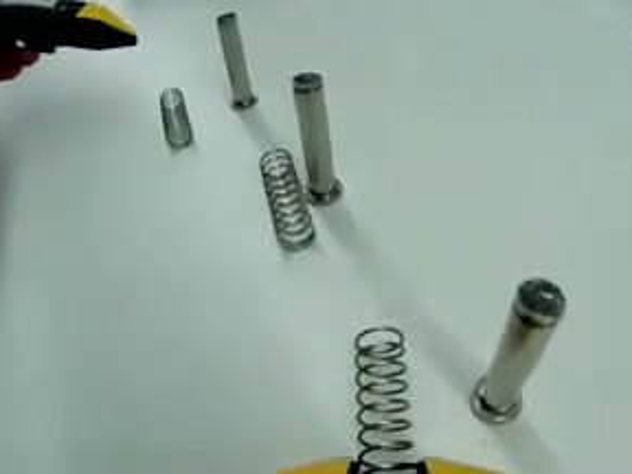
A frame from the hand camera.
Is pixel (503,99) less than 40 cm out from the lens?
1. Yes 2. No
1.
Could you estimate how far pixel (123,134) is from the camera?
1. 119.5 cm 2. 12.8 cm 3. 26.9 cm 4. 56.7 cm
3.
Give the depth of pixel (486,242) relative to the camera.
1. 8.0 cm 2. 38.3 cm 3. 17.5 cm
3.
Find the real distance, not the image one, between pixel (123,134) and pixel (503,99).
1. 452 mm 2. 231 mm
2.
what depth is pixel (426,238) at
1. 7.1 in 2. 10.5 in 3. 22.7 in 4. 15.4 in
1.
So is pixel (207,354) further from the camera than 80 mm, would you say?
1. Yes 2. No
1.
